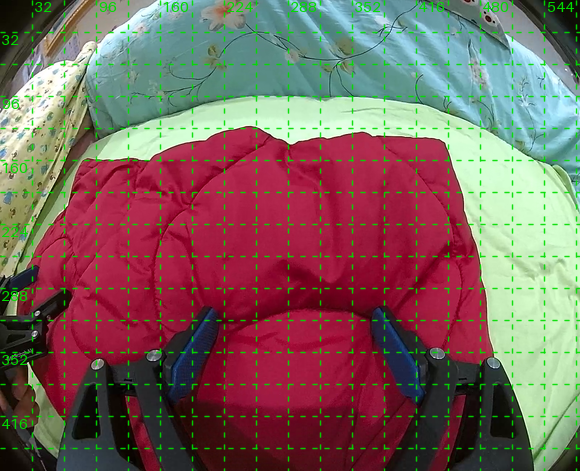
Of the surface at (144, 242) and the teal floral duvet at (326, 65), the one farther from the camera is the teal floral duvet at (326, 65).
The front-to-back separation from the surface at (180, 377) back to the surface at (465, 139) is 22.4 centimetres.
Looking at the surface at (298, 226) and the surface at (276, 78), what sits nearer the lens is the surface at (298, 226).
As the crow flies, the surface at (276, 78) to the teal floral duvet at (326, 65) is 10.5 centimetres.
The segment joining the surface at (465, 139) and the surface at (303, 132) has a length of 30.6 centimetres.
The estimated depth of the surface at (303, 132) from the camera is 32.5 centimetres.
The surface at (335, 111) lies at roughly 34.8 centimetres from the camera.
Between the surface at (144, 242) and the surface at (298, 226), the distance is 9.7 centimetres.
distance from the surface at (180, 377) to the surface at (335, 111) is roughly 42.9 centimetres
